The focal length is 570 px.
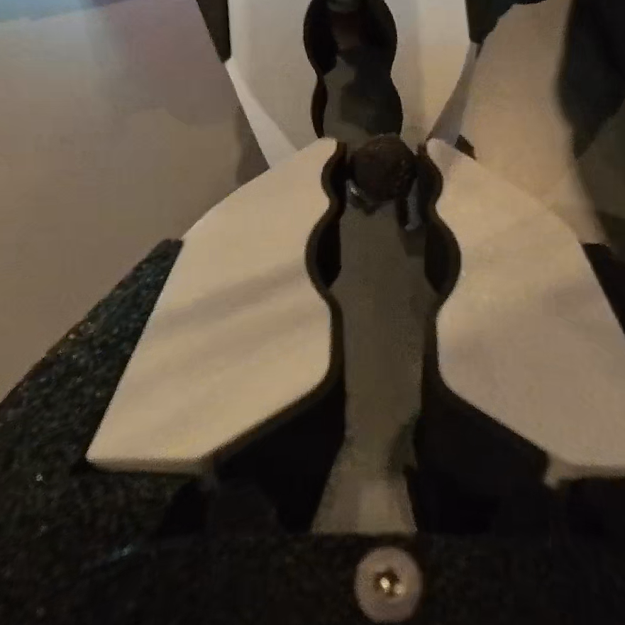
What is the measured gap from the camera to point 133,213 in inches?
9.08

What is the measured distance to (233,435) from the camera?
7.2 centimetres

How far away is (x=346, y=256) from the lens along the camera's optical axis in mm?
197

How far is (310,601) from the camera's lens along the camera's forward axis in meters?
0.056

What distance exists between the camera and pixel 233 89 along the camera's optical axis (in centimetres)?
25.0

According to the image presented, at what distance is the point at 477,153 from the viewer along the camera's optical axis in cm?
20.1

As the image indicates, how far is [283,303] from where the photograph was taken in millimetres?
86

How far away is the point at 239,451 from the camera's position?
7.1 centimetres

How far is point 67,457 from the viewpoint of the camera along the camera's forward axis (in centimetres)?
7.2

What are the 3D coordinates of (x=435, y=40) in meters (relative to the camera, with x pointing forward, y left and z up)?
(0.144, -0.034, 0.077)
